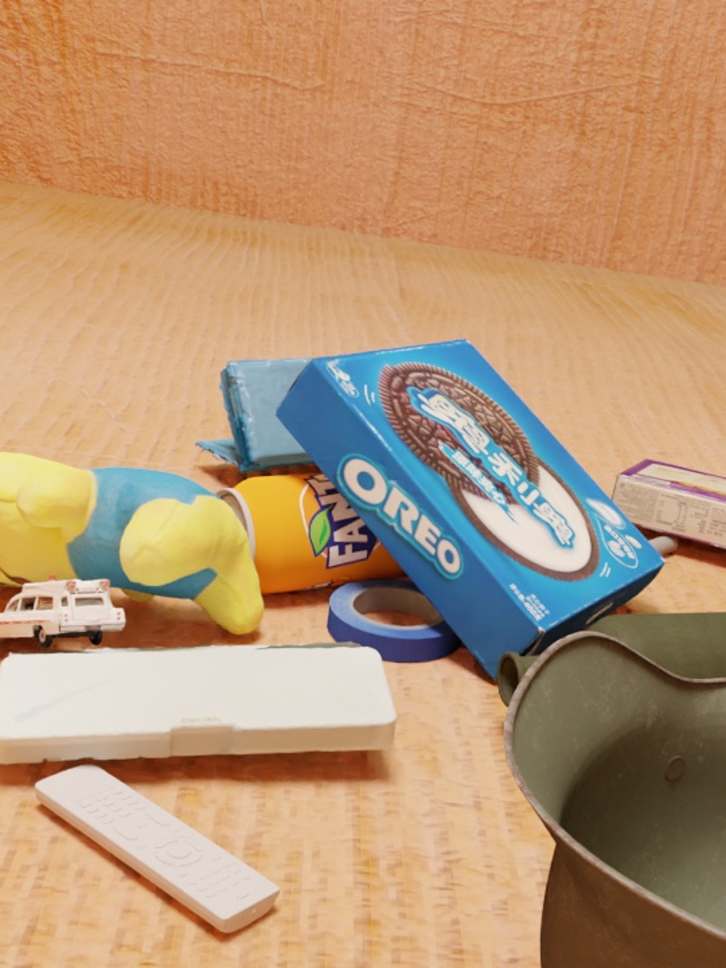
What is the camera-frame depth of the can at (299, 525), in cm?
85.7
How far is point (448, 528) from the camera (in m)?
0.828
